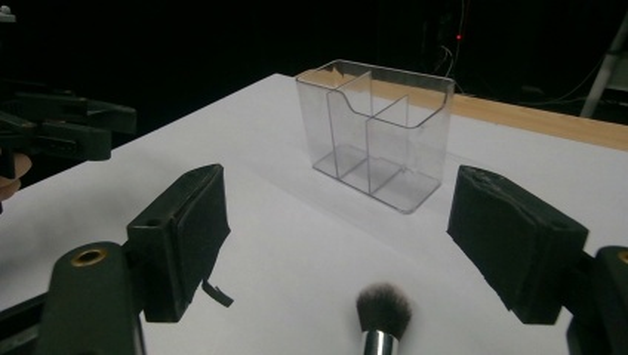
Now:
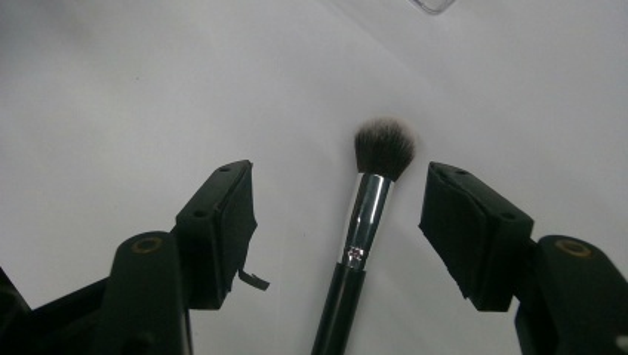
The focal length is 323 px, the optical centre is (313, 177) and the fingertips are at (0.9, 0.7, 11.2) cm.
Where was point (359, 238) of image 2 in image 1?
out of view
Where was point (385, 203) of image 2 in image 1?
out of view
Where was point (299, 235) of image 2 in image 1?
out of view
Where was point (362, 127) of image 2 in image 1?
[361, 292]
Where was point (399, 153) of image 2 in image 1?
[395, 307]
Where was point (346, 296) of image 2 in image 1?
out of view
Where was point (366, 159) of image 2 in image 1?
[367, 317]
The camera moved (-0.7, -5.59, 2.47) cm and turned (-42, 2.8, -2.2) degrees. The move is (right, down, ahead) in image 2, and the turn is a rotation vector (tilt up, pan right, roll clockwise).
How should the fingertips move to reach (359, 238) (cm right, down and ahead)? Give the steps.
In image 1: out of view, so can't triangulate
Depth ≈ 16.9 cm
Right of the camera = (x - centre x) × depth / focal length = (359 - 313) × 16.9 / 323 = 2.4 cm
Down from the camera = (y - centre y) × depth / focal length = (238 - 177) × 16.9 / 323 = 3.2 cm
From the fingertips = (right, down, depth) - fingertips = (2.4, 3.2, 16.9) - (0.9, 0.7, 11.2) = (1.5, 2.5, 5.7) cm
Between the fingers? no
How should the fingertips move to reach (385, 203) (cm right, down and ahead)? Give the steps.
In image 1: out of view, so can't triangulate
Depth ≈ 17.3 cm
Right of the camera = (x - centre x) × depth / focal length = (385 - 313) × 17.3 / 323 = 3.9 cm
Down from the camera = (y - centre y) × depth / focal length = (203 - 177) × 17.3 / 323 = 1.4 cm
From the fingertips = (right, down, depth) - fingertips = (3.9, 1.4, 17.3) - (0.9, 0.7, 11.2) = (3.0, 0.7, 6.1) cm
Between the fingers? no
